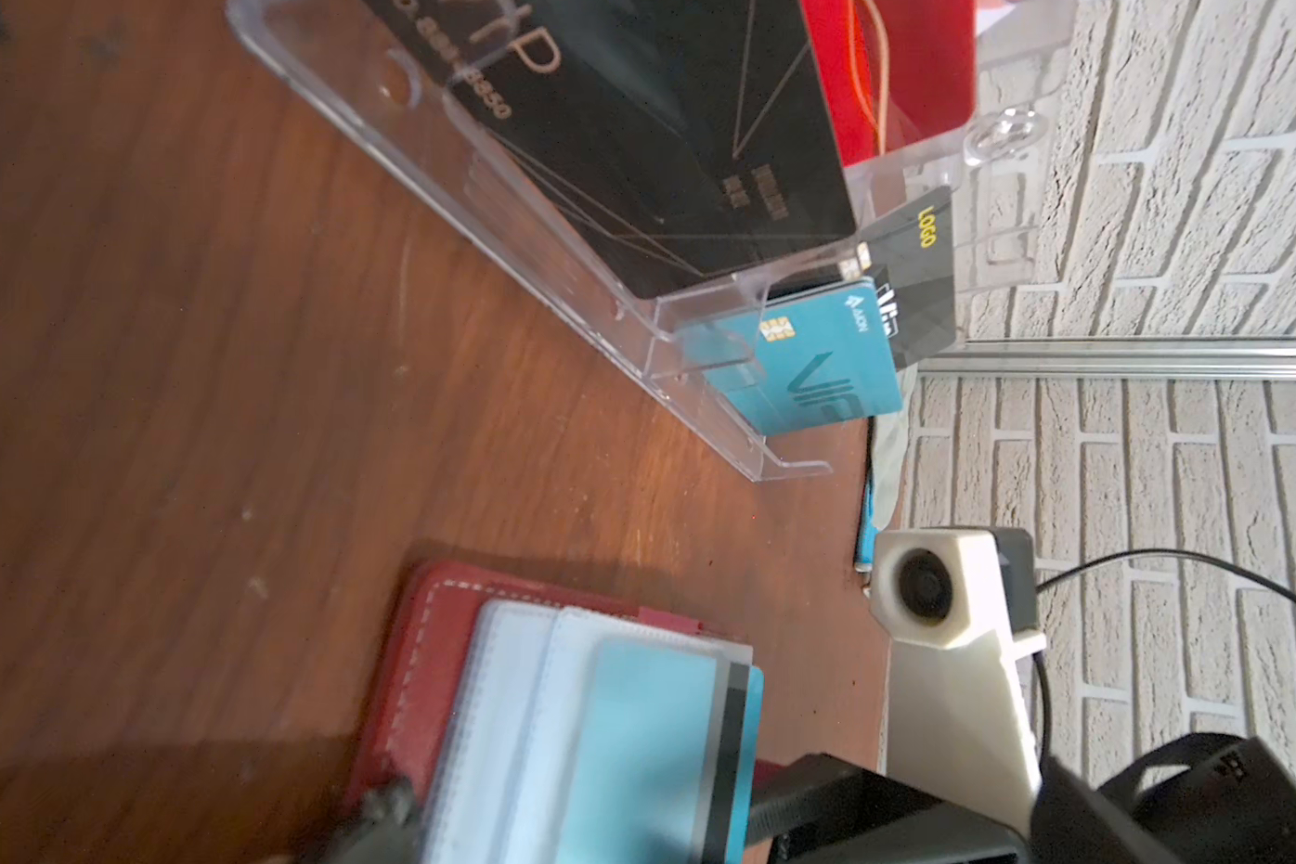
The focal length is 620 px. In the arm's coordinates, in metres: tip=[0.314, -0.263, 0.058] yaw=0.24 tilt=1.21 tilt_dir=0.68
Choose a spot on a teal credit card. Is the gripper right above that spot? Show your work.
Teal credit card: pixel (822, 378)
Spot straight below the gripper: (513, 752)
Error right in the picture ≈ 0.118 m
Error up in the picture ≈ 0.065 m
Picture right, in the arm's axes = (cos(yaw), sin(yaw)) = (cos(0.24), sin(0.24)) = (0.971, 0.238)
Picture up, in the arm's axes = (-sin(yaw), cos(yaw)) = (-0.238, 0.971)
Move = error right · picture right + error up · picture up = 0.118 · (0.971, 0.238) + 0.065 · (-0.238, 0.971) = (0.099, 0.091) m
Target = tip + move = (0.314, -0.263) + (0.099, 0.091) = (0.413, -0.172) m
Length of the move = √(0.099² + 0.091²) = 0.134 m
Lined up (within 0.02 m)? 0.134 ≥ 0.02, so no
